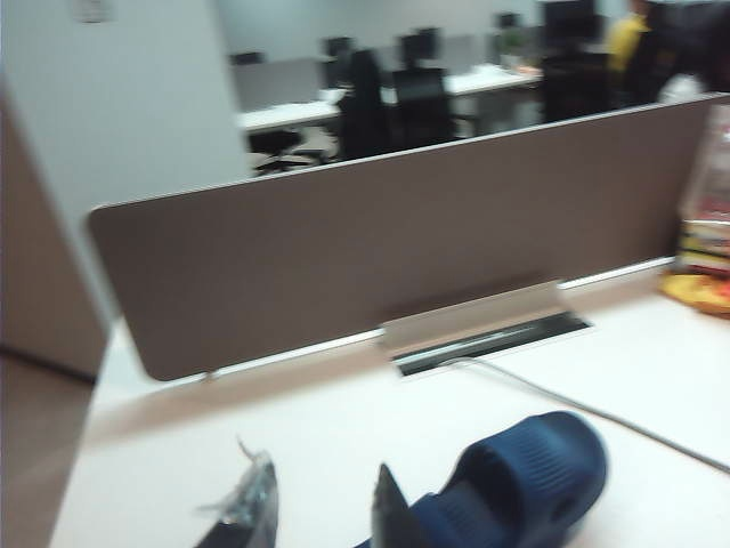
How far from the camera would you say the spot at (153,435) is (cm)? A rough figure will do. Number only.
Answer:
81
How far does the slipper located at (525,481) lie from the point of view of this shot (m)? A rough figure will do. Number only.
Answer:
0.52
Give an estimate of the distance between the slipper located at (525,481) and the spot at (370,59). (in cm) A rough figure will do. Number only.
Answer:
292
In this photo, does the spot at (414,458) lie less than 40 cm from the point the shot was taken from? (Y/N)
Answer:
N.
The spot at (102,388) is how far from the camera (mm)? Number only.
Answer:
944
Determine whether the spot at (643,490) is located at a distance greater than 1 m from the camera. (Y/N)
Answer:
N.
